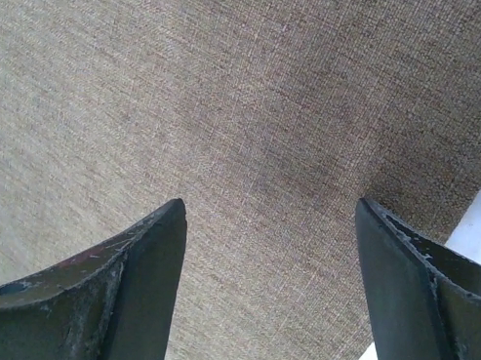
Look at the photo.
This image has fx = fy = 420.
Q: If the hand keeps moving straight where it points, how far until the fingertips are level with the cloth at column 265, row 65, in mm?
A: 38
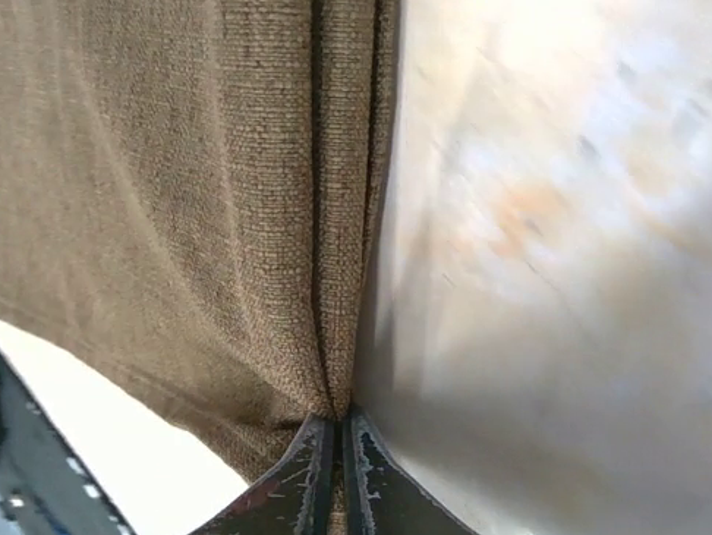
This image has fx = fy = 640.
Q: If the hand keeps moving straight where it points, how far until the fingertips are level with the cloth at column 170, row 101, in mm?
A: 66
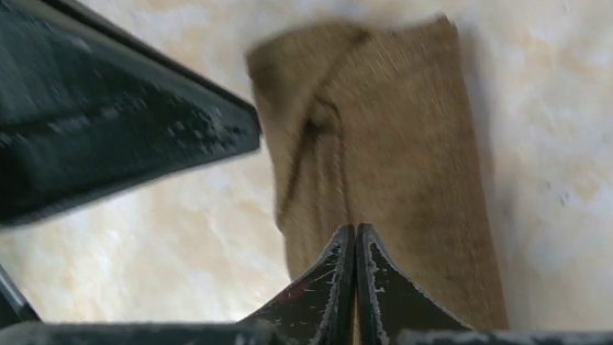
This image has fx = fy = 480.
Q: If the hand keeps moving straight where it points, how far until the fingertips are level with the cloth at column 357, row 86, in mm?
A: 56
